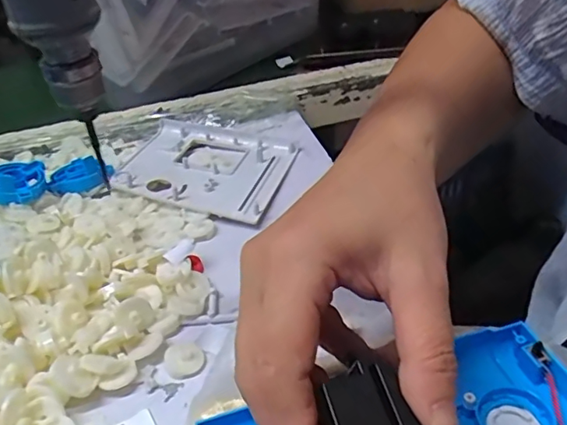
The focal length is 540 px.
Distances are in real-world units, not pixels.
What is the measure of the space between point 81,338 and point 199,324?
7.2 cm

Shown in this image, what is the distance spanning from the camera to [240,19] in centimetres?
62.6

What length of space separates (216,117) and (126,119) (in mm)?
94

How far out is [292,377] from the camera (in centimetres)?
18.4

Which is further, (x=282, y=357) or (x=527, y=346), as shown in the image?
(x=527, y=346)

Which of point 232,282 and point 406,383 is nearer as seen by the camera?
point 406,383

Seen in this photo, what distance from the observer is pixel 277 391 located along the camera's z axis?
0.605 ft

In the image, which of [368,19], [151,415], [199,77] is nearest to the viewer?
[151,415]

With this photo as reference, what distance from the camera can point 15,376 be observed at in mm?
288

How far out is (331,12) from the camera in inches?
26.89

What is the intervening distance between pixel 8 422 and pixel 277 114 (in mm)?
383

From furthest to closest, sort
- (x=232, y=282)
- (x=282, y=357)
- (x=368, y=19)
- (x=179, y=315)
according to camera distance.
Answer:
(x=368, y=19) > (x=232, y=282) > (x=179, y=315) > (x=282, y=357)

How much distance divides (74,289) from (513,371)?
0.255 metres

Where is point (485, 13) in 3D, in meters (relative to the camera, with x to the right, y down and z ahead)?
(0.126, -0.125, 0.352)

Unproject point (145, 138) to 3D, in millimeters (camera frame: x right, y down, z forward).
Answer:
(-139, -74, 534)

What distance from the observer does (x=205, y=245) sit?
1.317 ft

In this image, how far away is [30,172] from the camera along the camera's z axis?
0.438m

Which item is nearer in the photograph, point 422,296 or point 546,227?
point 422,296

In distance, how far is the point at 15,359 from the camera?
0.953ft

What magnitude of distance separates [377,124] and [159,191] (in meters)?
0.247

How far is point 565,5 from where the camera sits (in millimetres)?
300

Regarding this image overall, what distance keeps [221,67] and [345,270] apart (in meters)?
0.488

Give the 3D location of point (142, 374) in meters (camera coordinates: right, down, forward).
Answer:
(-0.082, 0.095, 0.309)
